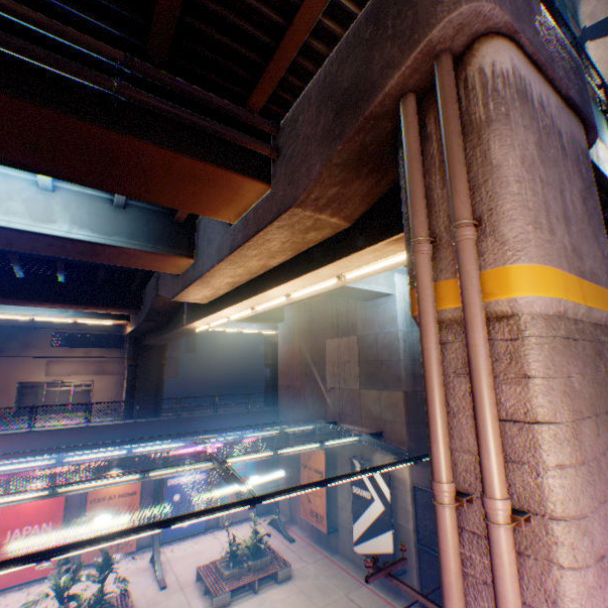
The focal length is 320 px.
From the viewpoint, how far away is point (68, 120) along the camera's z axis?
192 inches

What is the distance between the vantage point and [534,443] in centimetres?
300

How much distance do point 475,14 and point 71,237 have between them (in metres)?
10.3

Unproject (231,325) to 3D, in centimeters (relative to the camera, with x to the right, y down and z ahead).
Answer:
(-650, 190, 2896)

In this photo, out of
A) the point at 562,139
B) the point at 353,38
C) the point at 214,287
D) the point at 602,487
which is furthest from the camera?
the point at 214,287

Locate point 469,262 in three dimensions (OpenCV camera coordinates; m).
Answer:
(1.71, -0.43, 3.33)

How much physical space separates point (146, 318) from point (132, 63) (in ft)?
51.8

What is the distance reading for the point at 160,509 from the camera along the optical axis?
19.5 metres

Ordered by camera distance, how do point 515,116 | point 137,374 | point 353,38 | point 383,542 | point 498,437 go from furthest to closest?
point 137,374 > point 383,542 > point 353,38 > point 515,116 > point 498,437

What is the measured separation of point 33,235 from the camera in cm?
895

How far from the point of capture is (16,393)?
32.0 metres

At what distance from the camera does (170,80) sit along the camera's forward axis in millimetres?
5432

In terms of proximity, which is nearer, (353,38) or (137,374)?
(353,38)

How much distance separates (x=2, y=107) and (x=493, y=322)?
7101 millimetres

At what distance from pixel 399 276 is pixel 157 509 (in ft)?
61.1

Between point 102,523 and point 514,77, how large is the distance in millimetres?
24327

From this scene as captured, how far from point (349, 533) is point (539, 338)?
62.4ft

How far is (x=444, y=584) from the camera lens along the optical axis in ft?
10.5

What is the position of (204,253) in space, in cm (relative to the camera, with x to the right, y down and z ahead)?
(-315, -159, 1018)

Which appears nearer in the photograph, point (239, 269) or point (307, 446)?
point (239, 269)

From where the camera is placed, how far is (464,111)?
3.79 metres

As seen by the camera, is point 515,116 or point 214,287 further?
point 214,287

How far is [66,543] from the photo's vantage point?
22.3 ft
